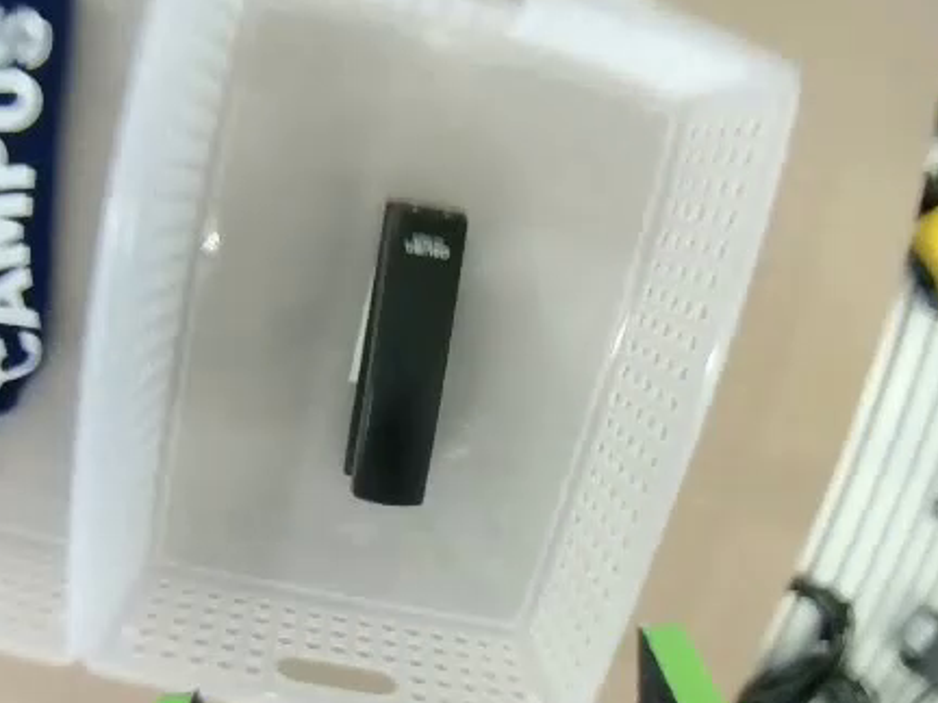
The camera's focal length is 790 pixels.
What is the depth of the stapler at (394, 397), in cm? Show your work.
Actual size ≈ 11.2 cm
Edge pixels: (379, 501), (424, 206)
Size in the image = √((424 − 379)² + (501 − 206)²) = 298 px
Depth = focal length × actual size ÷ size in the image = 790 × 11.2 ÷ 298 = 29.7 cm
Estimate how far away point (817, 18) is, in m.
0.288
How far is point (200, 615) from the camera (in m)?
0.339
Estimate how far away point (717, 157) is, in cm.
27.6
